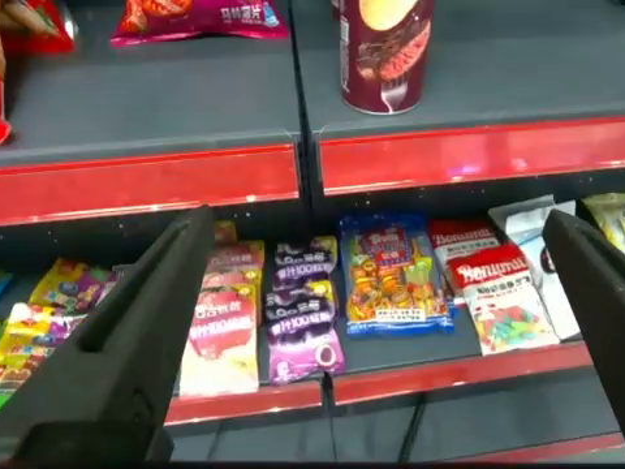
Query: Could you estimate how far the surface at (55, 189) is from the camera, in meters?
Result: That's 0.320 meters.
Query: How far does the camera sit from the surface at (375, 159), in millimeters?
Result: 311 millimeters or so.
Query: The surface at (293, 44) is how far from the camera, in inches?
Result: Approximately 17.0 inches.
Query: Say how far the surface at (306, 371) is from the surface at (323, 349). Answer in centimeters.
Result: Roughly 3.9 centimeters in a straight line.
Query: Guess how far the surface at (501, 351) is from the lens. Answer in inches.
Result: Estimated at 24.1 inches.
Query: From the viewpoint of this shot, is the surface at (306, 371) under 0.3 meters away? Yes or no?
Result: no
